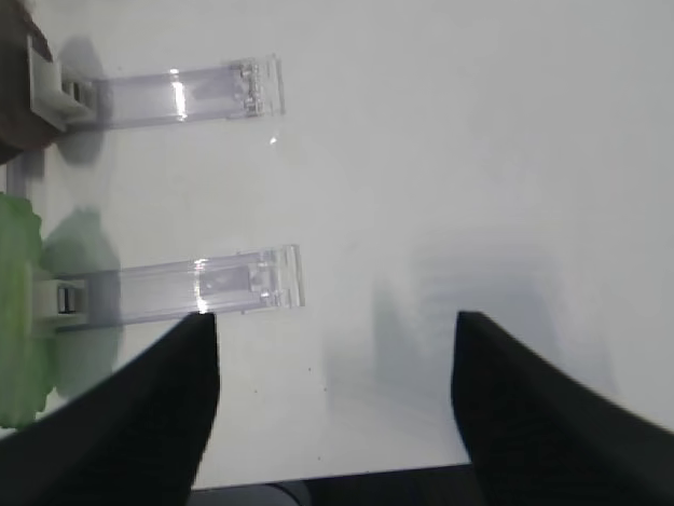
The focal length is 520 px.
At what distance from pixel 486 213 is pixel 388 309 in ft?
0.284

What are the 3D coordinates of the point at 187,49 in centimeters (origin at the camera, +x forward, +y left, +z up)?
(34.7, 9.9, 13.5)

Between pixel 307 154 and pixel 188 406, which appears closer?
pixel 188 406

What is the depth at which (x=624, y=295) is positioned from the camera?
322 millimetres

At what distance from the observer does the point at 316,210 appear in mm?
332

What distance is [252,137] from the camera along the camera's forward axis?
339mm

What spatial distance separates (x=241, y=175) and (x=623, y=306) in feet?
0.816

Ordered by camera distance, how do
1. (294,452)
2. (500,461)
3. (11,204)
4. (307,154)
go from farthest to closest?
(307,154), (294,452), (11,204), (500,461)

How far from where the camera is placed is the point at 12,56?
28.2 cm

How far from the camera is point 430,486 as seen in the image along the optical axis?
12.36 inches

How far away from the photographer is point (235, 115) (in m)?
0.341

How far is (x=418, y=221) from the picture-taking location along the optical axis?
331 millimetres

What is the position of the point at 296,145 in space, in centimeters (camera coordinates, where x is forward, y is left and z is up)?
(33.8, 2.6, 7.0)

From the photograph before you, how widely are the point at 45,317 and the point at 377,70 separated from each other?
24.6cm

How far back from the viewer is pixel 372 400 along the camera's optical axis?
0.316 m

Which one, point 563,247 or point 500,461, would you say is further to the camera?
point 563,247

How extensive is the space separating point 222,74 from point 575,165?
234 mm

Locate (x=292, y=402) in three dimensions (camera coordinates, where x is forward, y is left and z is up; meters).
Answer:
(0.317, 0.026, -0.089)

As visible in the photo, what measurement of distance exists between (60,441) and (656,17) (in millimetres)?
409

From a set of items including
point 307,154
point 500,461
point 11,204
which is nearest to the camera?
point 500,461

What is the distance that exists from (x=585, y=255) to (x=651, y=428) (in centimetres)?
27.6

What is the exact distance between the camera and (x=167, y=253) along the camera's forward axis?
0.330 m

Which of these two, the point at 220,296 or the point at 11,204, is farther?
the point at 220,296
